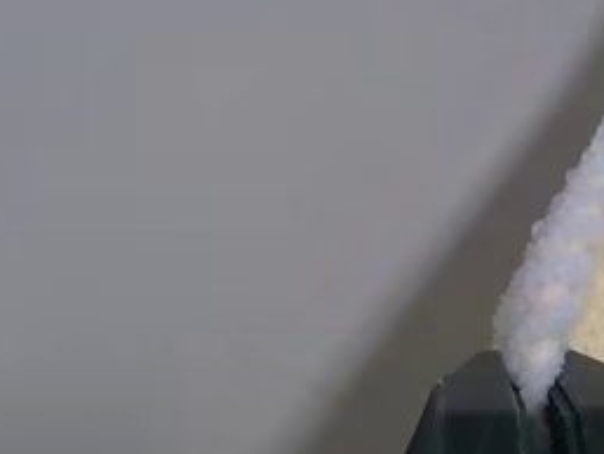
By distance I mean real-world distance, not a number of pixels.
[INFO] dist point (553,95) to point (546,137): 1.4 centimetres
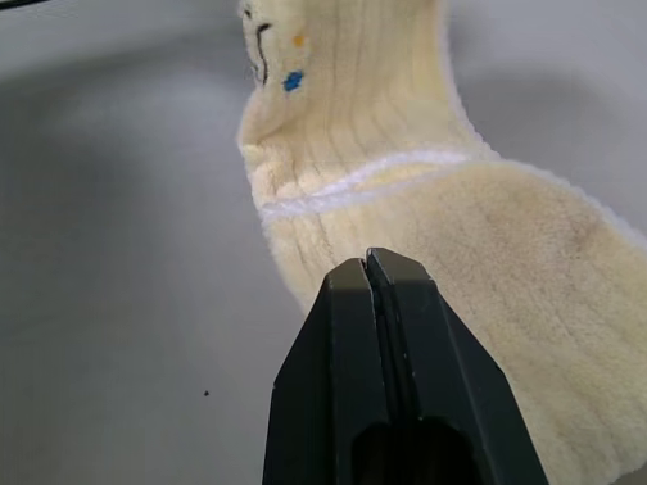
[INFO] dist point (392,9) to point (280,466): 20.7 centimetres
